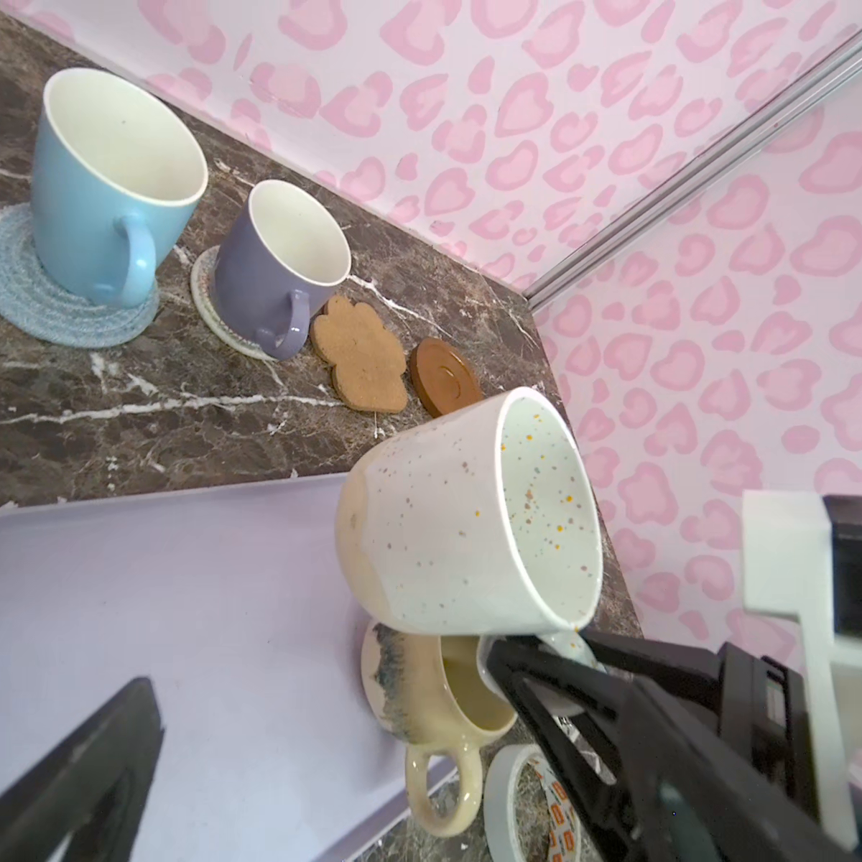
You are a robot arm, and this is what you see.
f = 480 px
Input: How long is the light blue cup in actual size in mm? Just the number.
Output: 118
Input: Which has more distance from the camera: the orange-tan coaster at (362, 351) or the grey-blue coaster at (26, 297)?
Output: orange-tan coaster
Input: Tell me how far into the scene the light blue cup sits, measured from the camera. Give it in mm. Just the number.
Output: 309
